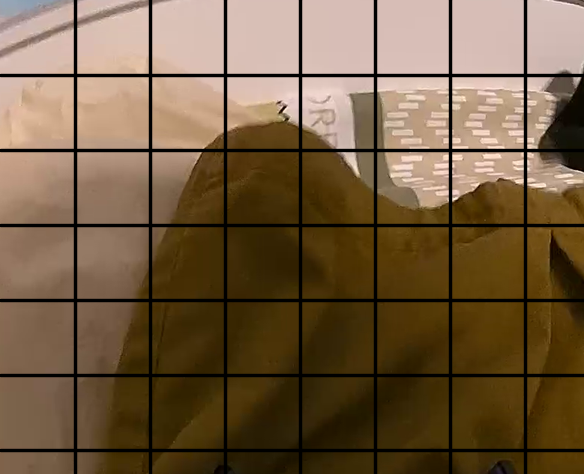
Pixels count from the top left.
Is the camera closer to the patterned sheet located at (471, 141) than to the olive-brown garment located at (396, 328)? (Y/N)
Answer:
N.
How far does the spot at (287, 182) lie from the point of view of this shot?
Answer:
14.7 centimeters.
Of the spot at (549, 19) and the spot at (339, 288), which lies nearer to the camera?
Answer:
The spot at (339, 288).
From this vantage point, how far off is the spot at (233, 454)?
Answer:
10.9 centimeters.
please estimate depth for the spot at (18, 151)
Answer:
17.5 centimeters.
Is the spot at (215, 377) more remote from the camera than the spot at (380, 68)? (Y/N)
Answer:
N.
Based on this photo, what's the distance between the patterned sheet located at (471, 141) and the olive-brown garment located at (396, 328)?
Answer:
24.0 centimeters.
